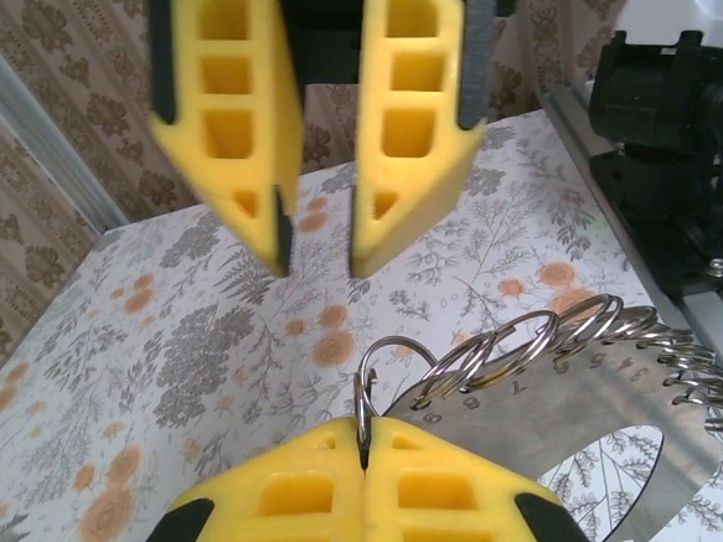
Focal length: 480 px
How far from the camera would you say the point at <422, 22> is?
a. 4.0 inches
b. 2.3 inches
a. 4.0 inches

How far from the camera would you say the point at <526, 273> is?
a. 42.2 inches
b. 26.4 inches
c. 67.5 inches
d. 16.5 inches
d. 16.5 inches

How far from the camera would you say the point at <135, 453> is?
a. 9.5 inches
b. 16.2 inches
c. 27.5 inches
b. 16.2 inches

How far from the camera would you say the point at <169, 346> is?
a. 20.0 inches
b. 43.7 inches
a. 20.0 inches

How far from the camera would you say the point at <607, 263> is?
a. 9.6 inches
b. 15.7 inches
b. 15.7 inches

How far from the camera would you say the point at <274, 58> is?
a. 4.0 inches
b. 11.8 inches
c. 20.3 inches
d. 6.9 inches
a. 4.0 inches

